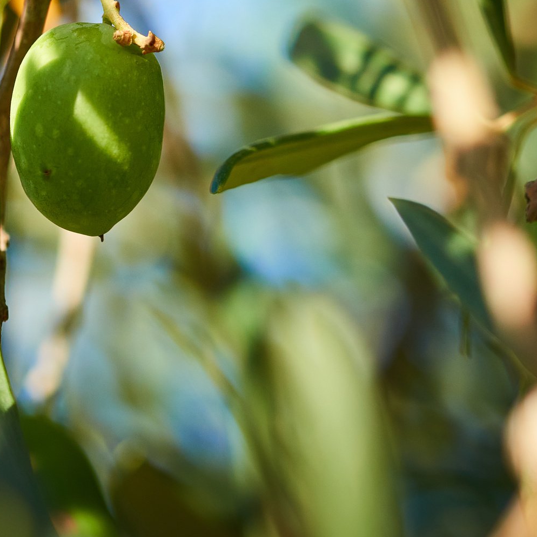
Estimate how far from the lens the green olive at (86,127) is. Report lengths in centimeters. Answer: roughly 11.6 centimeters
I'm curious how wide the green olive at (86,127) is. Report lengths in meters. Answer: roughly 0.016 meters
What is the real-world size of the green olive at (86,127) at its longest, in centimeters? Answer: roughly 2.3 centimeters
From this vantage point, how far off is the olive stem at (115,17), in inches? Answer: roughly 4.7 inches
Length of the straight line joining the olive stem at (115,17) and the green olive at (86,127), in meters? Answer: roughly 0.013 meters
